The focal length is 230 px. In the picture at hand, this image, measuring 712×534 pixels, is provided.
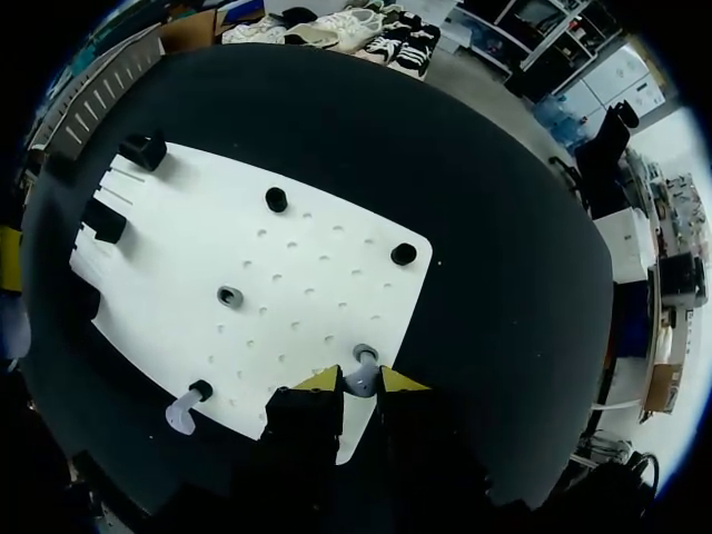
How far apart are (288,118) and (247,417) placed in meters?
0.213

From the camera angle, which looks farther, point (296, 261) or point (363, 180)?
point (363, 180)

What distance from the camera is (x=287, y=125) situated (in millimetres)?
147

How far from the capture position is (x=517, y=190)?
0.604 feet

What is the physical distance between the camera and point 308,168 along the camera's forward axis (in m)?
0.145

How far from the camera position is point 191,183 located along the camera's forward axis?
120 millimetres

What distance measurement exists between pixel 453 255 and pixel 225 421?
7.40 inches

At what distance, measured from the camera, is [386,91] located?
171mm

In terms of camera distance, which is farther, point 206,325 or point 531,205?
point 531,205

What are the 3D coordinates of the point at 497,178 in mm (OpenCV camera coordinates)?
(129, -95, 180)

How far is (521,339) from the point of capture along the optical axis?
0.531ft

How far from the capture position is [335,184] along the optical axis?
0.147 m

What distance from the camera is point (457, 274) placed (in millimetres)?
156

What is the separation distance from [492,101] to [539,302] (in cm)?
218.5

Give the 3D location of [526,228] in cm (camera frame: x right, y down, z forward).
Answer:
(15.7, -4.8, 17.9)

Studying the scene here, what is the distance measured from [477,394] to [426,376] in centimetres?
5.2
